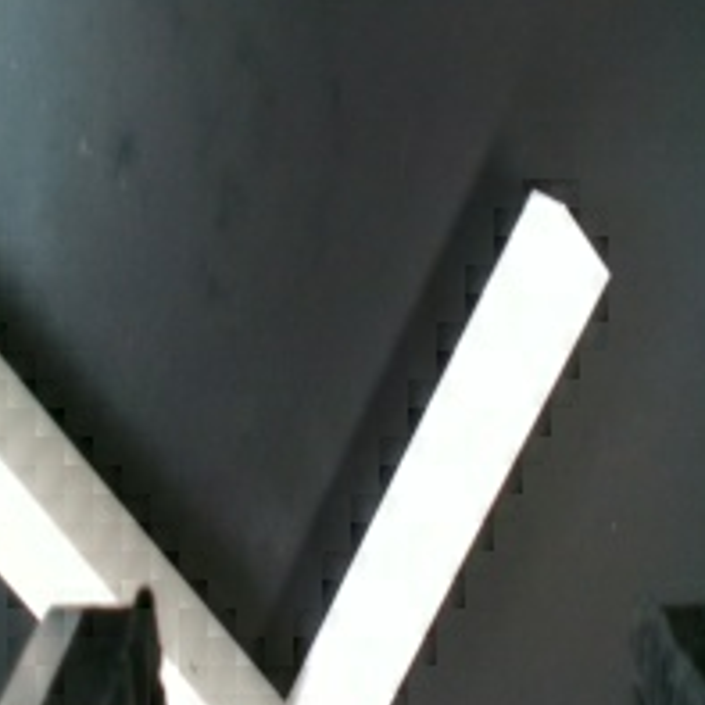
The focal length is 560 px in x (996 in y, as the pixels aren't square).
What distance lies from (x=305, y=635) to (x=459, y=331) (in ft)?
0.306

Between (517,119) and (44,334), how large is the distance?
18.0cm

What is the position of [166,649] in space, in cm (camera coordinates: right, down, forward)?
(-6.5, 5.8, 19.8)

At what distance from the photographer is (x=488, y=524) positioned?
22.7 cm

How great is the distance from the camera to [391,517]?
0.207m

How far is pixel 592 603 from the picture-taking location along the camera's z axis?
0.765ft

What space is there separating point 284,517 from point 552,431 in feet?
0.353

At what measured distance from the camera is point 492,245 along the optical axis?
0.694 feet

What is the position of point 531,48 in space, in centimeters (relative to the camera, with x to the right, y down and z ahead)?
(6.4, -6.1, 20.2)

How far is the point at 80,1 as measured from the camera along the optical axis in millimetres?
196

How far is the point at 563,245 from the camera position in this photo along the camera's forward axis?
0.598ft

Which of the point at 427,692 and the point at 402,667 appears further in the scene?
the point at 427,692

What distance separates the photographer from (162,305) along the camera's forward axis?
0.694 ft

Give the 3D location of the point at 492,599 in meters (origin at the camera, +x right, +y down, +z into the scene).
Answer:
(0.057, 0.057, 0.232)

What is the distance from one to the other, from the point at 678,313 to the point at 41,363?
0.242m

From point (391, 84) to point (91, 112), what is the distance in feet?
0.351

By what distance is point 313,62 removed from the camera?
7.90 inches

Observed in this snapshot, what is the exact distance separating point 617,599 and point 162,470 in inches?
7.31

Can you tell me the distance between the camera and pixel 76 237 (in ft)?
0.680
